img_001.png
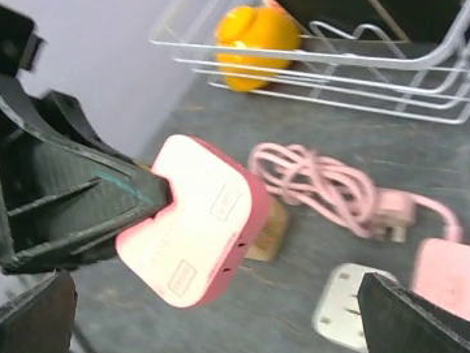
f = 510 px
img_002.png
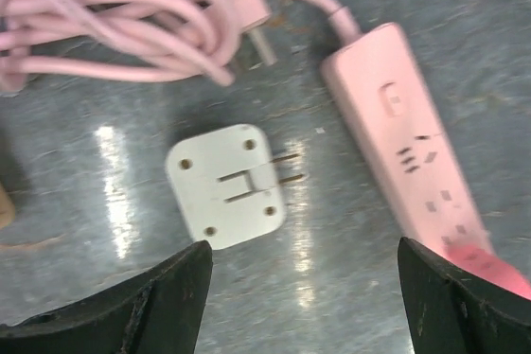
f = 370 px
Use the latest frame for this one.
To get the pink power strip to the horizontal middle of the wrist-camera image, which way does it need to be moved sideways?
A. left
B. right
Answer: A. left
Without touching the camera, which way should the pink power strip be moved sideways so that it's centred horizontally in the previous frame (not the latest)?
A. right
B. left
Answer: B. left
